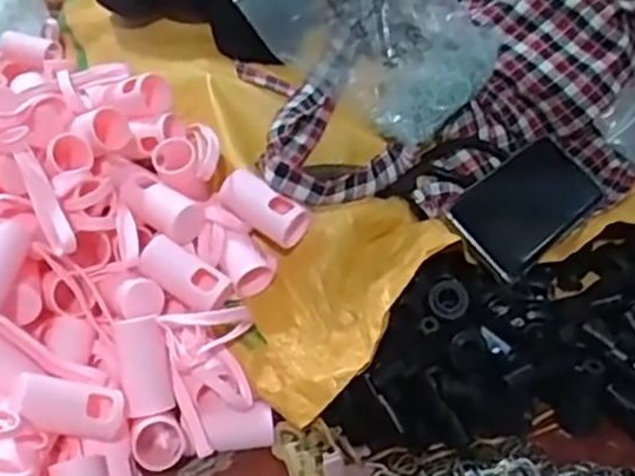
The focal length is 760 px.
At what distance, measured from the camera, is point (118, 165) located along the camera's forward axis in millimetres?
565

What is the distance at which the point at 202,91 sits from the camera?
2.001ft

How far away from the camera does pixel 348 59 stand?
0.634 m

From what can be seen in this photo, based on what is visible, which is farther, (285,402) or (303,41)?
(303,41)

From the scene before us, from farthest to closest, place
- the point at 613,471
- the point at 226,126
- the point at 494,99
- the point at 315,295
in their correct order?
the point at 494,99 → the point at 226,126 → the point at 315,295 → the point at 613,471

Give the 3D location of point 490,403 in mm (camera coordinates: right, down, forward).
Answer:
(116, 111, 513)

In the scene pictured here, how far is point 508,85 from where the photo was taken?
0.649 metres

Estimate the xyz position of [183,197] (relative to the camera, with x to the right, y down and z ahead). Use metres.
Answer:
(-0.094, -0.028, 0.526)

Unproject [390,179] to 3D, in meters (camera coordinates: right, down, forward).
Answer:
(0.054, -0.043, 0.562)

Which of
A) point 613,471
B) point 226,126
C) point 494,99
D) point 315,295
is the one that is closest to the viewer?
point 613,471

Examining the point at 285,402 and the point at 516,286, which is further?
the point at 516,286

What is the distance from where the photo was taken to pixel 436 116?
24.22 inches

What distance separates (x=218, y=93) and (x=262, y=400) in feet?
0.815

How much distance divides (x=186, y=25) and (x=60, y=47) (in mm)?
212

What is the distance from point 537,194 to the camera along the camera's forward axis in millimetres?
826

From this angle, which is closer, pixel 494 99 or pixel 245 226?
pixel 245 226

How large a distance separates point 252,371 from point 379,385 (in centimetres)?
8.8

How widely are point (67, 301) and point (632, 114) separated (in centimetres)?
42.8

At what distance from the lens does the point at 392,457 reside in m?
0.500

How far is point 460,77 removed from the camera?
62.8 centimetres

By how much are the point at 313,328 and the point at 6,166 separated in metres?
0.233

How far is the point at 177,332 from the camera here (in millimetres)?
501

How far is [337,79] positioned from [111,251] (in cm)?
22.6
